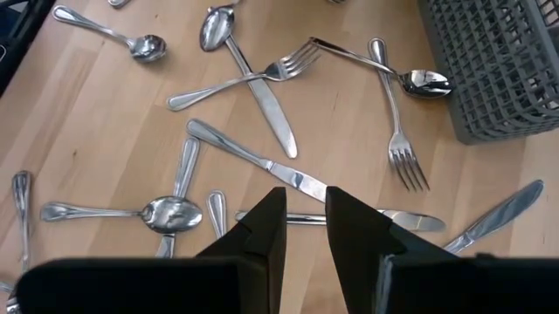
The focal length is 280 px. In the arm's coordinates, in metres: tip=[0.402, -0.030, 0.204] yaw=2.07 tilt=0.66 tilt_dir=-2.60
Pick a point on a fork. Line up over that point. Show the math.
Fork: at (293, 64)
Where the gripper would land: (293, 230)
Gap right in the picture ≈ 0.002 m
Gap up in the picture ≈ 0.196 m
Picture right, in the arm's axes = (cos(yaw), sin(yaw)) = (cos(2.07), sin(2.07)) = (-0.479, 0.878)
Picture up, in the arm's axes = (-sin(yaw), cos(yaw)) = (-0.878, -0.479)
Move = gap right × picture right + gap up × picture up = 0.002 × (-0.479, 0.878) + 0.196 × (-0.878, -0.479) = (-0.173, -0.092) m
New position = tip + move = (0.402, -0.030) + (-0.173, -0.092) = (0.229, -0.122) m
Distance to move = √((-0.173)² + (-0.092)²) = 0.196 m
Lined up before moving (within 0.02 m)? 0.196 ≥ 0.02, so no
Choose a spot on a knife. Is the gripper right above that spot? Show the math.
Knife: at (501, 215)
Where the gripper would land: (293, 230)
Gap right in the picture ≈ 0.221 m
Gap up in the picture ≈ 0.015 m
Picture right, in the arm's axes = (cos(yaw), sin(yaw)) = (cos(2.07), sin(2.07)) = (-0.479, 0.878)
Picture up, in the arm's axes = (-sin(yaw), cos(yaw)) = (-0.878, -0.479)
Move = gap right × picture right + gap up × picture up = 0.221 × (-0.479, 0.878) + 0.015 × (-0.878, -0.479) = (-0.119, 0.187) m
New position = tip + move = (0.402, -0.030) + (-0.119, 0.187) = (0.283, 0.157) m
Distance to move = √((-0.119)² + 0.187²) = 0.222 m
Lined up (within 0.02 m)? 0.222 ≥ 0.02, so no
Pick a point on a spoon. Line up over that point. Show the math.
Spoon: at (148, 46)
Where the gripper would land: (293, 230)
Gap right in the picture ≈ -0.172 m
Gap up in the picture ≈ 0.210 m
Picture right, in the arm's axes = (cos(yaw), sin(yaw)) = (cos(2.07), sin(2.07)) = (-0.479, 0.878)
Picture up, in the arm's axes = (-sin(yaw), cos(yaw)) = (-0.878, -0.479)
Move = gap right × picture right + gap up × picture up = -0.172 × (-0.479, 0.878) + 0.210 × (-0.878, -0.479) = (-0.102, -0.252) m
New position = tip + move = (0.402, -0.030) + (-0.102, -0.252) = (0.300, -0.282) m
Distance to move = √((-0.102)² + (-0.252)²) = 0.272 m
Lined up before moving (within 0.02 m)? 0.272 ≥ 0.02, so no
